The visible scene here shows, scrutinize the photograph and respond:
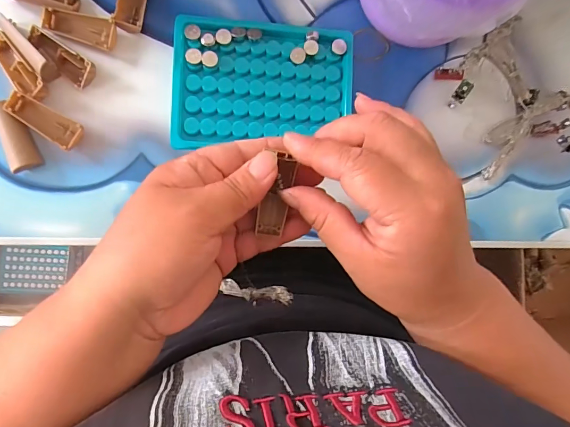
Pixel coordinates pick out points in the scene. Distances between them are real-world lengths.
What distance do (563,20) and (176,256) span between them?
0.39 meters

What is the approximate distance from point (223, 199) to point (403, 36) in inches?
7.50

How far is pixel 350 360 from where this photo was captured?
207 millimetres

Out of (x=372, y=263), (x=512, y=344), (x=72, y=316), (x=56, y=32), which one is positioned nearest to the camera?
(x=72, y=316)

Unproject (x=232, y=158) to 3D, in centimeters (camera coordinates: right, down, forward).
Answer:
(-3.0, -3.1, 21.4)

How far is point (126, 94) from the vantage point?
0.906 feet

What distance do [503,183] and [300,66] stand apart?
0.655 ft

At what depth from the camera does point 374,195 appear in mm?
181

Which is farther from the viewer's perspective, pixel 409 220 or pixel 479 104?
pixel 479 104

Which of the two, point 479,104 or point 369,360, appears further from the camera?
point 479,104

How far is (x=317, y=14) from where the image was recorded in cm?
30.9

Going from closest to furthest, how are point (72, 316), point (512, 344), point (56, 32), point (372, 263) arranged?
point (72, 316) < point (372, 263) < point (512, 344) < point (56, 32)

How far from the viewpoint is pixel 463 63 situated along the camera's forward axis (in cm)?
31.4

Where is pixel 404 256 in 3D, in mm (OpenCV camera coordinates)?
(56, 20, 184)

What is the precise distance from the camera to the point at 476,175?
0.33 m

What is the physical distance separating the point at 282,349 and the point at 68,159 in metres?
0.20

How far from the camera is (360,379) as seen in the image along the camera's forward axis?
0.647 feet

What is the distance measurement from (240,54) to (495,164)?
0.744ft

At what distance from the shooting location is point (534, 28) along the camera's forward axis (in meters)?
0.34

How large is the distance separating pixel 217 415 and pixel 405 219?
120 millimetres

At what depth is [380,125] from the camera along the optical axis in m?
0.19

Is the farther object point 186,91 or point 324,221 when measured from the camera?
point 186,91

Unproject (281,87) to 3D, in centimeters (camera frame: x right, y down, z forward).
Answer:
(-0.3, -9.4, 28.5)
